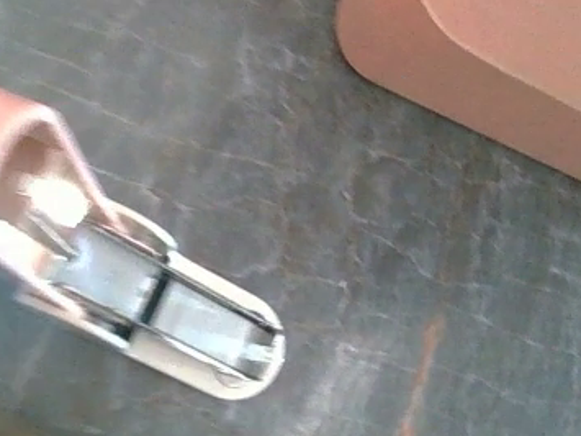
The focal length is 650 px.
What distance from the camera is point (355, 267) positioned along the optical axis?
0.19 m

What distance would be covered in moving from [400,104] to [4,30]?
0.374 ft

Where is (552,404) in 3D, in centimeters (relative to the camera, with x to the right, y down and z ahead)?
(8.7, 6.2, 21.8)

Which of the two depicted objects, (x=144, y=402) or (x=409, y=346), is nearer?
(x=144, y=402)

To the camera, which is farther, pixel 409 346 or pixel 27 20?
pixel 409 346

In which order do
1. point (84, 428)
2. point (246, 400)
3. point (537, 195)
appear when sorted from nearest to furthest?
point (84, 428)
point (246, 400)
point (537, 195)

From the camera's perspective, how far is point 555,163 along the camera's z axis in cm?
22.0

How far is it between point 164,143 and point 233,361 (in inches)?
2.29

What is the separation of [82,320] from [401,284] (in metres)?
0.10

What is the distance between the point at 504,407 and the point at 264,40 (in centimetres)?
13.6

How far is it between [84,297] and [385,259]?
9.5 centimetres

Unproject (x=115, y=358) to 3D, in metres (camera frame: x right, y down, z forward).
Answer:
(-0.043, 0.034, 0.153)

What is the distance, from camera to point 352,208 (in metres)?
0.19

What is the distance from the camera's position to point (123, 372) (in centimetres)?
15.3

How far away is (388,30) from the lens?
16.8 cm

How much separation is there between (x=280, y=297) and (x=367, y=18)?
0.08 meters

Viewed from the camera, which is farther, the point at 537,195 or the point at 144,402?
the point at 537,195

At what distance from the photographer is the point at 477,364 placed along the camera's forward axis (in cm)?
20.5

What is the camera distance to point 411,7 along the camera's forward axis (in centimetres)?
15.6

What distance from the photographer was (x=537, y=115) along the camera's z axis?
7.22 inches

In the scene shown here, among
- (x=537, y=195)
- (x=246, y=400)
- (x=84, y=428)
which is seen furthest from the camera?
(x=537, y=195)

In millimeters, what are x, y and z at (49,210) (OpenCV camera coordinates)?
(-40, -1, 105)

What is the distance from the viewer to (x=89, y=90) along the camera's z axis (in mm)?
158
